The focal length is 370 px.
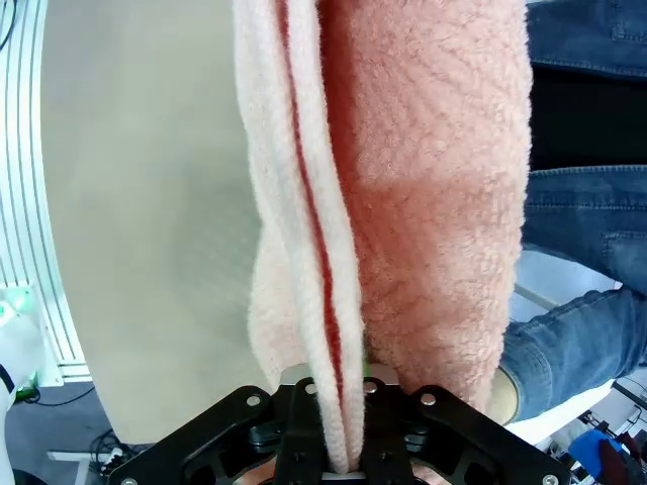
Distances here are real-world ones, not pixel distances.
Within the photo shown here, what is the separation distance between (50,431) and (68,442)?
11.7 centimetres

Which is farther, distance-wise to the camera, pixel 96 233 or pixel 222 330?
pixel 222 330

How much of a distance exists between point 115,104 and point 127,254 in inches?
8.68

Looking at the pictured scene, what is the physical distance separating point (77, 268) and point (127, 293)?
0.301ft

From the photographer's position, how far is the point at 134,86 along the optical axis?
429 millimetres

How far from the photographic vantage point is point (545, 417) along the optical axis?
105.9 cm

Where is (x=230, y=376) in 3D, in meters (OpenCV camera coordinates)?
(-0.165, 0.224, 0.605)

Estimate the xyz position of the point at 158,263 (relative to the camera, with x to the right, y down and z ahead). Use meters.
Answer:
(-0.251, 0.021, 0.512)

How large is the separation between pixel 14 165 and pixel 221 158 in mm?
442

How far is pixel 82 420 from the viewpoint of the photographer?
1428 mm

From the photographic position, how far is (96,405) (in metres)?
1.433

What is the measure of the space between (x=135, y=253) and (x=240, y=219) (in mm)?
168

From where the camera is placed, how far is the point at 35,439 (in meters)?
1.359

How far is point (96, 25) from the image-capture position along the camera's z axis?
1.245 feet

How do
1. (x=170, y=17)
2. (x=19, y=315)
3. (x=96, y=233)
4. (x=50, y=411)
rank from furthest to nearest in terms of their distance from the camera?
(x=50, y=411), (x=19, y=315), (x=96, y=233), (x=170, y=17)

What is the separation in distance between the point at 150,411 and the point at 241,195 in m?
0.430

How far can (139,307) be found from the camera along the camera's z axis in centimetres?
52.0

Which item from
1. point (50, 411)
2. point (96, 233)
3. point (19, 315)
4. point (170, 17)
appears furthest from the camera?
point (50, 411)

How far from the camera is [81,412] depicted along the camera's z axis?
1.417 m

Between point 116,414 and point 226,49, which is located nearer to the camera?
point 226,49

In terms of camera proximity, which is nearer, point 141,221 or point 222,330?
point 141,221

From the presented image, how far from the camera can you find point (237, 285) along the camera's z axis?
56.1 centimetres

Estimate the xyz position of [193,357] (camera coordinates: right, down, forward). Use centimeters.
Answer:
(-22.1, 18.2, 57.2)
